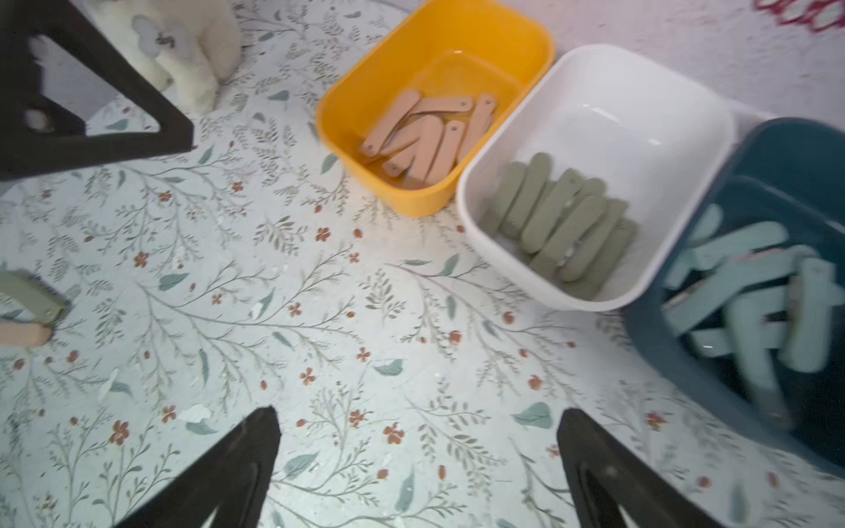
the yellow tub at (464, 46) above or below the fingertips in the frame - above
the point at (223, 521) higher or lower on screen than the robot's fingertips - lower
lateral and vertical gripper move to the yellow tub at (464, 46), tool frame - right: 2 inches and up: 6 inches
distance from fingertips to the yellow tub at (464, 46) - 17 inches
